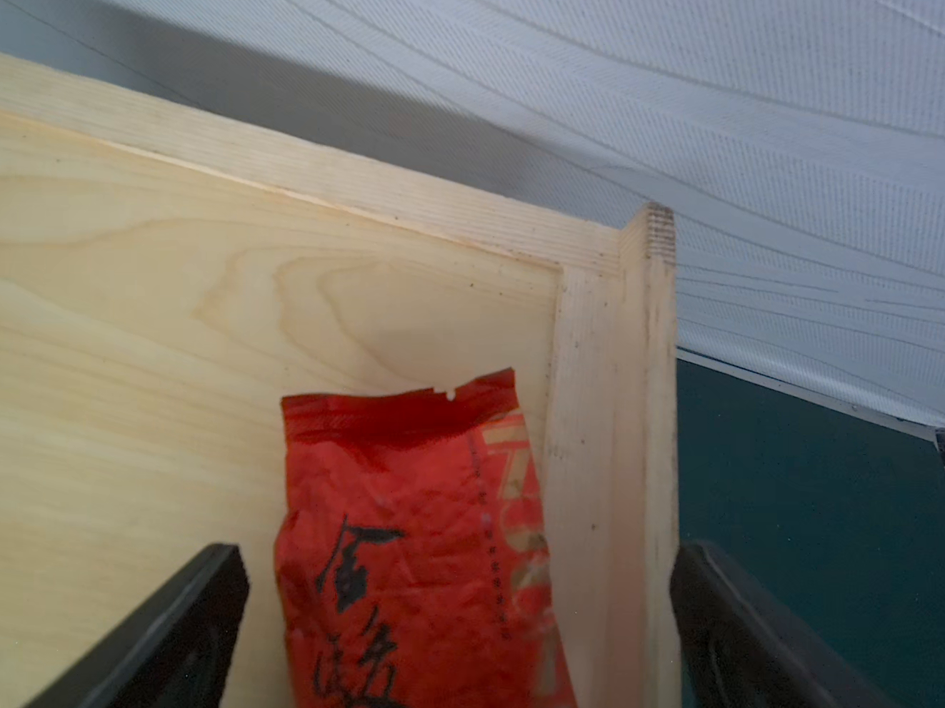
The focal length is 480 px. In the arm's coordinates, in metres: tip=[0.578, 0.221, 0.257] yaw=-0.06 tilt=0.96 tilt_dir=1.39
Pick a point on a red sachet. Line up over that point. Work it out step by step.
Red sachet: at (413, 549)
Spot straight below the gripper: (451, 576)
Error right in the picture ≈ -0.008 m
Error up in the picture ≈ 0.005 m
Picture right, in the arm's axes = (cos(yaw), sin(yaw)) = (cos(-0.06), sin(-0.06)) = (0.998, -0.060)
Picture up, in the arm's axes = (-sin(yaw), cos(yaw)) = (0.060, 0.998)
Move = error right × picture right + error up × picture up = -0.008 × (0.998, -0.060) + 0.005 × (0.060, 0.998) = (-0.008, 0.005) m
New position = tip + move = (0.578, 0.221) + (-0.008, 0.005) = (0.570, 0.226) m
Length of the move = √((-0.008)² + 0.005²) = 0.009 m
Lined up already (within 0.02 m)? 0.009 < 0.02, so yes
